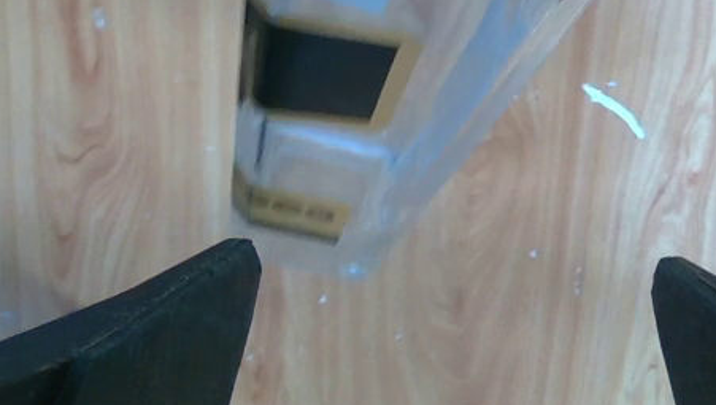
Quick one: depth of the point at (32, 150)? Tell me briefly. Answer: I'd estimate 36.5 centimeters.
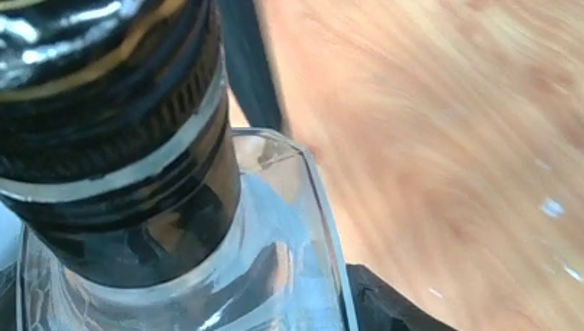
Quick one: depth of the point at (6, 148)? Tell me briefly. Answer: I'd estimate 7.1 centimeters.
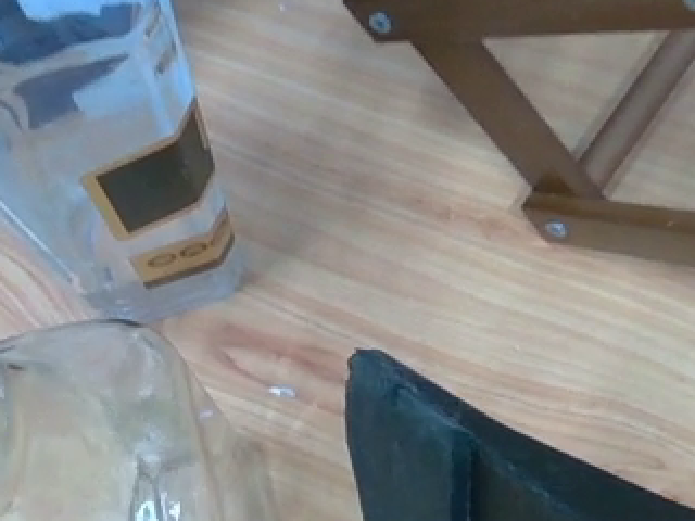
Quick one: depth of the point at (624, 77)? Tell me briefly. Answer: I'd estimate 39.0 centimeters.
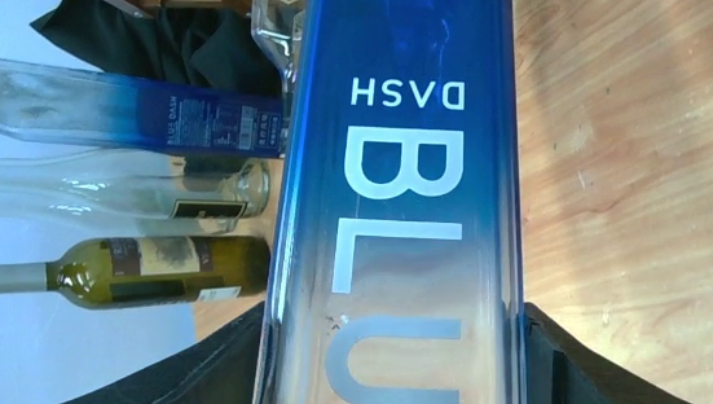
Quick one: depth of the point at (315, 83)? Tell me briefly. Answer: I'd estimate 14.0 centimeters.
